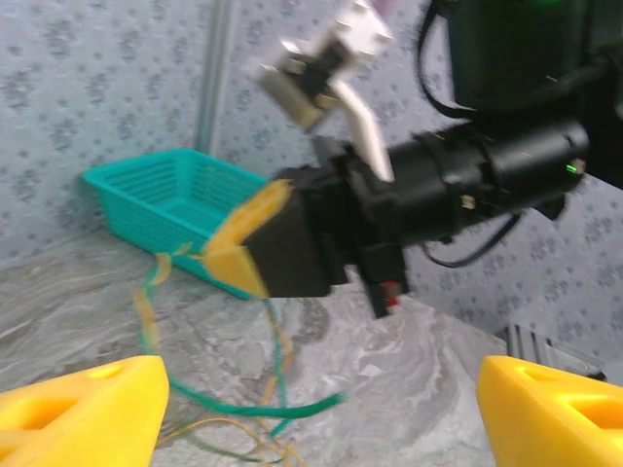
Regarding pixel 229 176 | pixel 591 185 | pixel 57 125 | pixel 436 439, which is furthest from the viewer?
pixel 229 176

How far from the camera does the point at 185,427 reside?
392 millimetres

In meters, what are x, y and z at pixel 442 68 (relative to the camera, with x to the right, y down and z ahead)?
(0.208, -0.272, 0.624)

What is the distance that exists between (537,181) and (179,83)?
2.297 feet

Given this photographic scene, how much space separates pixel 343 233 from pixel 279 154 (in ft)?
2.092

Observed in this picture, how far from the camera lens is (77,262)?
0.563m

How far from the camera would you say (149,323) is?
1.636 ft

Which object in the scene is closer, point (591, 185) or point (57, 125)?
point (57, 125)

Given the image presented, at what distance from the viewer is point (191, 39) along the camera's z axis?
70.3cm

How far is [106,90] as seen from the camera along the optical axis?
0.583 meters

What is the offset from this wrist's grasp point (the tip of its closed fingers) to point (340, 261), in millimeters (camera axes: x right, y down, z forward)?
(11, -21, 106)

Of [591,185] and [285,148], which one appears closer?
[591,185]

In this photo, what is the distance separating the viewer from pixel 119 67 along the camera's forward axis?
587mm

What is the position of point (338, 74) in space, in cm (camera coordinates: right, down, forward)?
(0.9, -6.5, 15.6)

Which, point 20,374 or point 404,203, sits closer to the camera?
point 404,203

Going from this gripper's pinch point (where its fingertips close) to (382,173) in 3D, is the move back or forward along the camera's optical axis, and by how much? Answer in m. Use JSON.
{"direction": "forward", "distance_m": 0.083}

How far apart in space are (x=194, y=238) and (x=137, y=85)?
300 millimetres

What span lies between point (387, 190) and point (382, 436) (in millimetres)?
383

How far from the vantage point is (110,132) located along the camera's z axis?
0.622 m

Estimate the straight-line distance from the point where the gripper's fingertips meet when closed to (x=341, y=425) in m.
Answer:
0.398

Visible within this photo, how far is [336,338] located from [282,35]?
555mm

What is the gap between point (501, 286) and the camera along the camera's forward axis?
2.366ft

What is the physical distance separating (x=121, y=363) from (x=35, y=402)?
0.017m

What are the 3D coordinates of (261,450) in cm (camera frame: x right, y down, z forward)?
(-5.7, 22.4, 39.1)

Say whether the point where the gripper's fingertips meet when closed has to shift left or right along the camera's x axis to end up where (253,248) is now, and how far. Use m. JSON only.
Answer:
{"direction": "left", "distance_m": 0.032}

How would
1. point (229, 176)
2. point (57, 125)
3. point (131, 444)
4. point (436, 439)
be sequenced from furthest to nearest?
1. point (229, 176)
2. point (57, 125)
3. point (436, 439)
4. point (131, 444)

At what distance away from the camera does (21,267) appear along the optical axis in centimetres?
52.3
